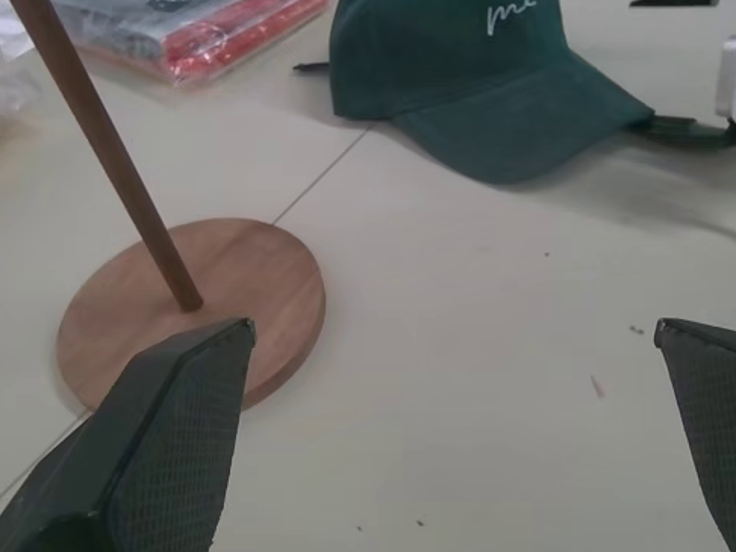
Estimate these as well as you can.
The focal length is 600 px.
### Distance from the point at x=374, y=2 to the point at x=353, y=91? Use centimeters.
6.2 centimetres

### Depth to the point at x=317, y=170, please. Use centimeters.
42.0 centimetres

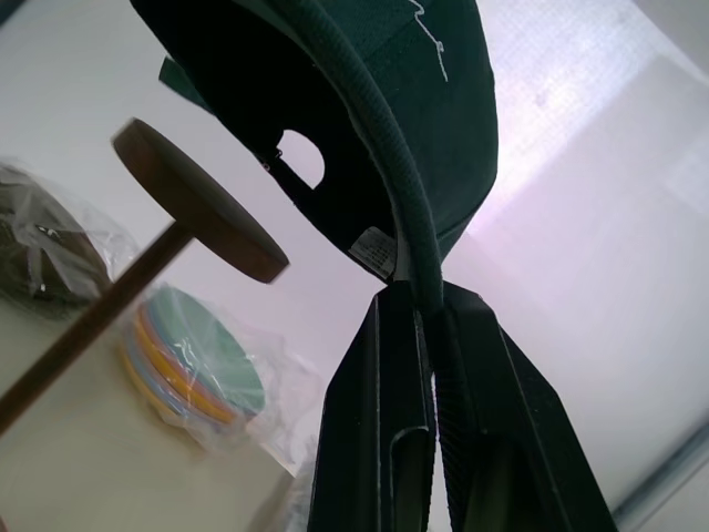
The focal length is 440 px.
### Distance from the point at x=211, y=372 to the point at x=150, y=394? Use centimeters.
6.3 centimetres

### Depth to the point at x=586, y=468, please. Use centimeters.
6.0 centimetres

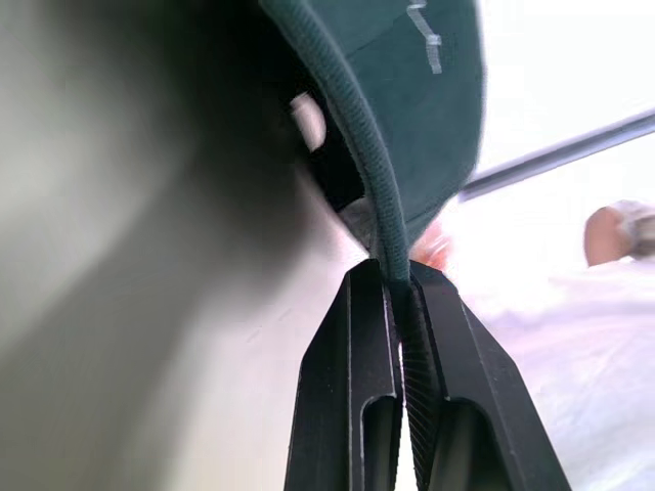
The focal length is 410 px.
### Distance from the point at x=567, y=373 to the point at x=415, y=306? Use centimeters.
47.6 centimetres

### Depth to the point at x=348, y=276, please. Use centimeters.
8.1 centimetres

